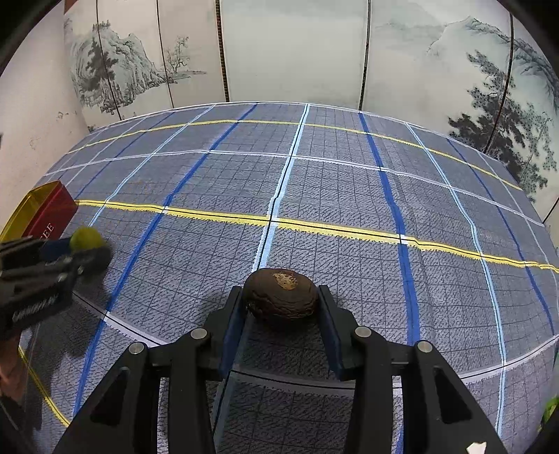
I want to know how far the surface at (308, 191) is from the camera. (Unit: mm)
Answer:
Estimated at 191 millimetres.
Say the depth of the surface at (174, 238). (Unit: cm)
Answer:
It's about 16.0 centimetres away.
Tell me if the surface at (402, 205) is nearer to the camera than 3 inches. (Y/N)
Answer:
N
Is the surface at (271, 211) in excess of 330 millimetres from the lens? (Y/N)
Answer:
N
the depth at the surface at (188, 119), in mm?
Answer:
Somewhere near 354 millimetres.
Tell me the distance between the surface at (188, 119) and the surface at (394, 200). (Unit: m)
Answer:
Somewhere around 0.392 metres.
